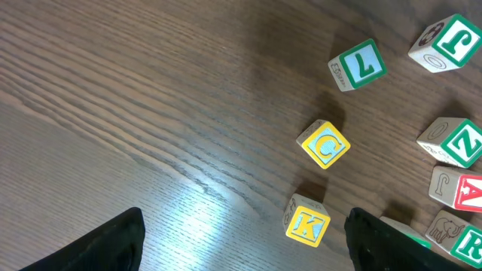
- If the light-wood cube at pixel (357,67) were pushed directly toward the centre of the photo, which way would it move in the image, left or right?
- left
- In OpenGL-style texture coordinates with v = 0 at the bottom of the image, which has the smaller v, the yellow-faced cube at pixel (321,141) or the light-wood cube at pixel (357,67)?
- the yellow-faced cube
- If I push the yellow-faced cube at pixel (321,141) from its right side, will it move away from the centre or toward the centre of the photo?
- toward the centre
